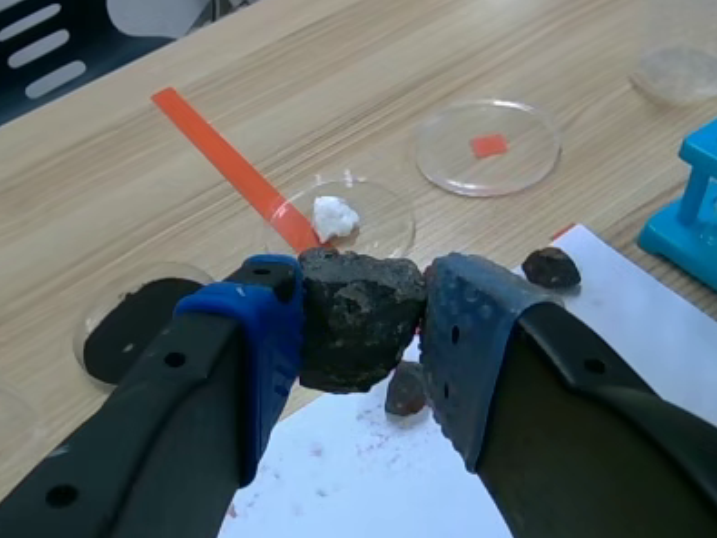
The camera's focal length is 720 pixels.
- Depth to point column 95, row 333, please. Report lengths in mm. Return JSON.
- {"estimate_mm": 400}
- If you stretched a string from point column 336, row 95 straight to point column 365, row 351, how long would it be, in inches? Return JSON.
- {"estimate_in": 16.5}
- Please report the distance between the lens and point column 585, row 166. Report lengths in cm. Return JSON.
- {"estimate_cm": 45.2}
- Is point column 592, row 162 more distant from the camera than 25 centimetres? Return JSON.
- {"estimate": true}
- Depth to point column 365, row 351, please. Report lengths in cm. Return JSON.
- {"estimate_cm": 13.9}
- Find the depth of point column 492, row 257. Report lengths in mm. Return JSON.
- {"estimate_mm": 410}
